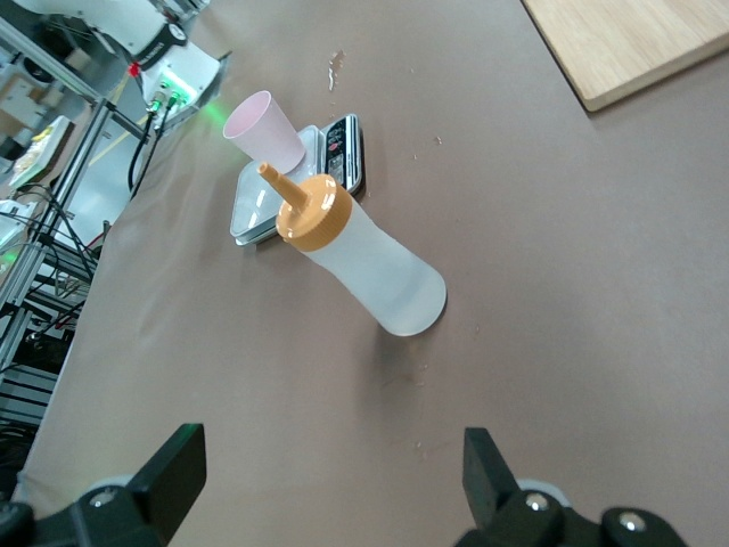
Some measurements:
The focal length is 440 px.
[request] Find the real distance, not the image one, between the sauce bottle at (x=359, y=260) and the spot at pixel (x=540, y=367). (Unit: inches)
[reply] 6.0
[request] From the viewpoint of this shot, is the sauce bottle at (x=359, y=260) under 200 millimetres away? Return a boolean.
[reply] False
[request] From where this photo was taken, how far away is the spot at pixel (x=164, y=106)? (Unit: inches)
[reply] 40.8
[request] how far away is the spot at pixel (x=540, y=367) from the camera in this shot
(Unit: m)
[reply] 0.319
